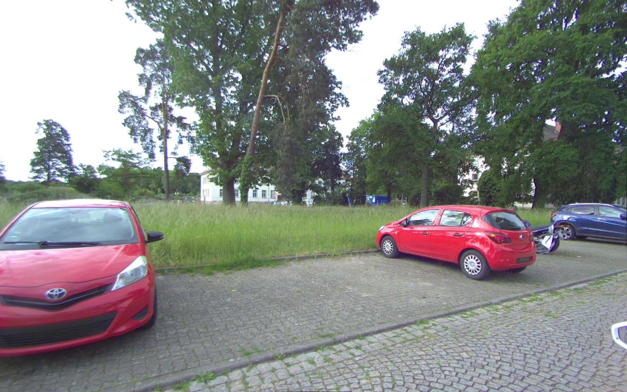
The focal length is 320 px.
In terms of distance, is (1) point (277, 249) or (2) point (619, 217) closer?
(1) point (277, 249)

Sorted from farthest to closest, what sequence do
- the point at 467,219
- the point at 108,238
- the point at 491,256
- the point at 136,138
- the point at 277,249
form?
the point at 136,138, the point at 277,249, the point at 467,219, the point at 491,256, the point at 108,238

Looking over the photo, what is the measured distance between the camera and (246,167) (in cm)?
2686

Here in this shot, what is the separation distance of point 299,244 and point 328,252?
2.78ft

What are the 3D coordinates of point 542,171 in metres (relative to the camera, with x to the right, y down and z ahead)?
(23.11, -2.67, 32.81)

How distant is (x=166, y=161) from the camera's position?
136ft

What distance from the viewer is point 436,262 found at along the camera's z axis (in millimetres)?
7898

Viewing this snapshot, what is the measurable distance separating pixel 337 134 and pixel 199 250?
54774 mm

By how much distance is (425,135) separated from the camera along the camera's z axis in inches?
1080

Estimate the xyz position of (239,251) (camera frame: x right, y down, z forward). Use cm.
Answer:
(-187, 125, 790)

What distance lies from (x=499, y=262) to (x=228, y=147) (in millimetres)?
24968

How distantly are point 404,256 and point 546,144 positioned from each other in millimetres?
29285

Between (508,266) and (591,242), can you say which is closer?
(508,266)

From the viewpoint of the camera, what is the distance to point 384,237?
352 inches

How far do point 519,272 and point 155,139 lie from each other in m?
45.8

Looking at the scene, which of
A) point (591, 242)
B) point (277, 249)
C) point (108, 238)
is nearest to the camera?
point (108, 238)

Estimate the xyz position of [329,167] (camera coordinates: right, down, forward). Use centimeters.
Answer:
(219, -499, 5419)

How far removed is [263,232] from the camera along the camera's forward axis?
909cm

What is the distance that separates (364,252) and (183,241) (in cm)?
479

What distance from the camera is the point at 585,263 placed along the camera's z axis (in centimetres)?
837

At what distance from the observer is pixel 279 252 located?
8230 millimetres

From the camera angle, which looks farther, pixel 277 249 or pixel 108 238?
pixel 277 249

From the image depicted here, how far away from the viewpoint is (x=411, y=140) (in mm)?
32855
